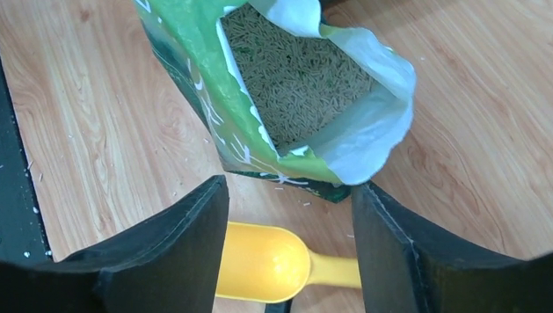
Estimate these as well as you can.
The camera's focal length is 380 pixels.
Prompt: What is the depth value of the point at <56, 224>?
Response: roughly 0.393m

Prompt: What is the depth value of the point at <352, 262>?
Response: roughly 0.301m

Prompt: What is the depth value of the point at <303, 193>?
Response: roughly 0.358m

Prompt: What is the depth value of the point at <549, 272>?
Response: roughly 0.040m

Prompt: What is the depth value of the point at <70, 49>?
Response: roughly 0.452m

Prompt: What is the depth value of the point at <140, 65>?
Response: roughly 0.429m

